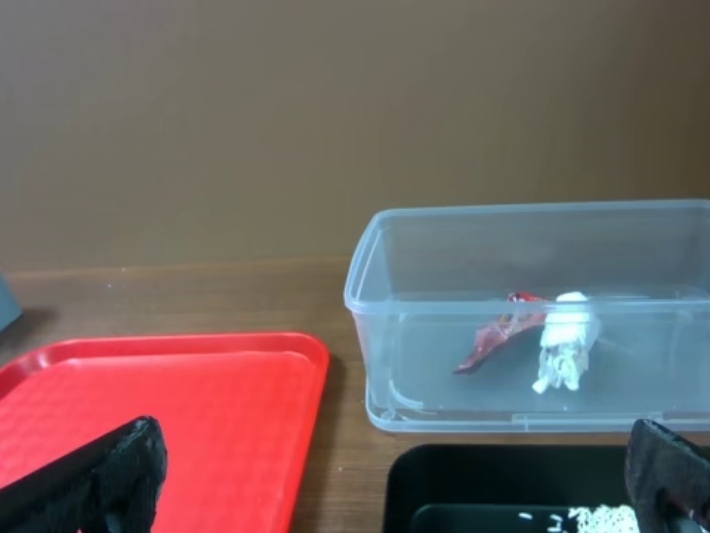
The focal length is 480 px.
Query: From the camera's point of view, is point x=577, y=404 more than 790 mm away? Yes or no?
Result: No
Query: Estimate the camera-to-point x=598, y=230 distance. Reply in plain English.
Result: The depth is 437 mm.
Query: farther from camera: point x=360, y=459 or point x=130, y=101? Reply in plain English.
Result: Point x=130, y=101 is the farther one.
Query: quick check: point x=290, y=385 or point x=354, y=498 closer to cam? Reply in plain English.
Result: Point x=354, y=498 is closer to the camera.
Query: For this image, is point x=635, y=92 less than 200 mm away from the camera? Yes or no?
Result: No
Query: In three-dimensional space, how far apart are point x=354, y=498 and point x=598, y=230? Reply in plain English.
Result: Around 322 mm.
